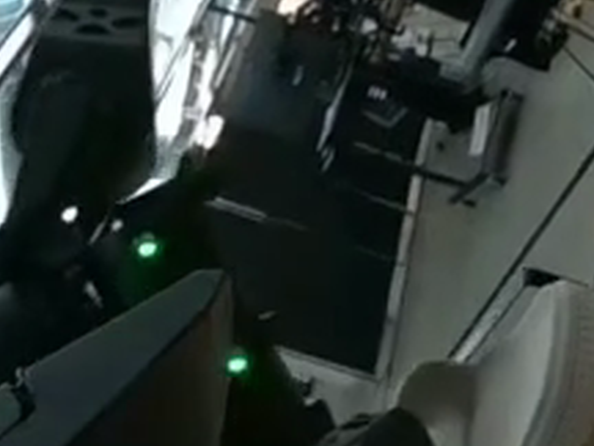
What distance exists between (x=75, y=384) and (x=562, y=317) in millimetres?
326

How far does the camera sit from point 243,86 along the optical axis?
4906 mm

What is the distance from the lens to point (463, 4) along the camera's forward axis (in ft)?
3.363

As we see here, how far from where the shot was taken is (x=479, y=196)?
15.823ft

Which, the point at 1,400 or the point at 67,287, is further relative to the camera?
the point at 67,287

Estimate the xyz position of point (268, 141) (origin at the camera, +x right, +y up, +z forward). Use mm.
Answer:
(-151, 458, 4976)

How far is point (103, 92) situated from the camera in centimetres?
37.6

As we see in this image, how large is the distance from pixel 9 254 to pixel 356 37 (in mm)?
4611

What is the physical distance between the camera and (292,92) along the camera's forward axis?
4932 millimetres

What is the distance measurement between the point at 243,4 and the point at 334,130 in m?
0.853

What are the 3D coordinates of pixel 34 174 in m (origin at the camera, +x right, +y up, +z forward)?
(-0.105, 0.020, 0.370)

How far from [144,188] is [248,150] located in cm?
459.1

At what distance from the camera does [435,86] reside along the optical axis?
194.32 inches

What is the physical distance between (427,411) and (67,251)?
0.219 m

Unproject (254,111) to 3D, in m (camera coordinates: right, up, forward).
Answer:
(-0.226, 0.621, 4.934)

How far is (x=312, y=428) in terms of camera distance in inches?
14.91

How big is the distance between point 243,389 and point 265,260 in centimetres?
482.3

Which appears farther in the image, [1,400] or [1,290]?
[1,290]

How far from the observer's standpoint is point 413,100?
16.260ft

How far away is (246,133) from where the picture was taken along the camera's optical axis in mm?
4955
